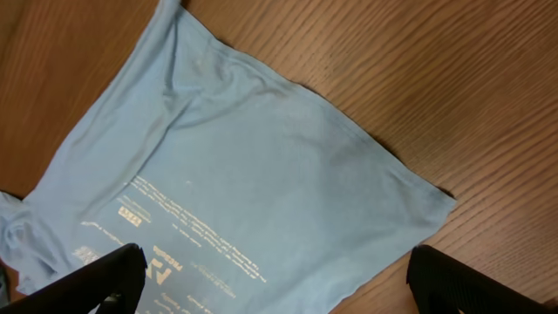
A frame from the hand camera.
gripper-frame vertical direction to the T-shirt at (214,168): down
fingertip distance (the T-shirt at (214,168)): 305 mm
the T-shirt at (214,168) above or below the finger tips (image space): above
